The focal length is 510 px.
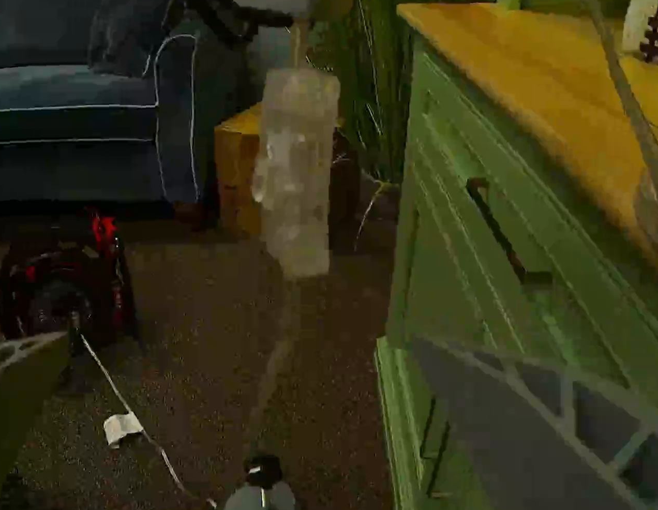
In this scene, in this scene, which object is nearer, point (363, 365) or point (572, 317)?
point (572, 317)

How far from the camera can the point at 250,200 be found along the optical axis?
63.18 inches

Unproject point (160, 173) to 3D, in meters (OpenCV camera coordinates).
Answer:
(-0.520, -0.250, 1.509)

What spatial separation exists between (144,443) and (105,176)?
87.9 centimetres

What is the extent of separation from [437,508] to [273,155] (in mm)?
689

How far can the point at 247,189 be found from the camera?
158.7 cm

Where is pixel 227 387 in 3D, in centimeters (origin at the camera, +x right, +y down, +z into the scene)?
(-22.1, 30.2, 112.7)

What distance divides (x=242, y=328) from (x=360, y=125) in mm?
678

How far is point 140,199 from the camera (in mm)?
1551

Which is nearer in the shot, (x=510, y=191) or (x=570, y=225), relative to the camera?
(x=570, y=225)

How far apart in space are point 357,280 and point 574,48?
3.323 ft

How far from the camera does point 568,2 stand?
742 mm

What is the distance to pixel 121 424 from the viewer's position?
1.012 m

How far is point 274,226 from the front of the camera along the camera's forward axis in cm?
14.8

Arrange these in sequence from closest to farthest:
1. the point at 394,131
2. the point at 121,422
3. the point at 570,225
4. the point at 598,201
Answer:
the point at 598,201
the point at 570,225
the point at 121,422
the point at 394,131

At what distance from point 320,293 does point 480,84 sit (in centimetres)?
102.9

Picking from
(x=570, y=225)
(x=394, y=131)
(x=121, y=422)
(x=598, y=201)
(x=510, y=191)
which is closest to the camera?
(x=598, y=201)

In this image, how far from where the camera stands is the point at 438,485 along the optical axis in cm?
65.8

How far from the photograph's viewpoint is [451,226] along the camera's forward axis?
2.081 ft

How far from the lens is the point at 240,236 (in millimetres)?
1655

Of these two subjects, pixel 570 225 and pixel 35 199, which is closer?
pixel 570 225

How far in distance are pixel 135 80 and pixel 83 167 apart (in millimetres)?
337

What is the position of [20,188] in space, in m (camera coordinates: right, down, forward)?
(-1.006, -0.209, 1.492)
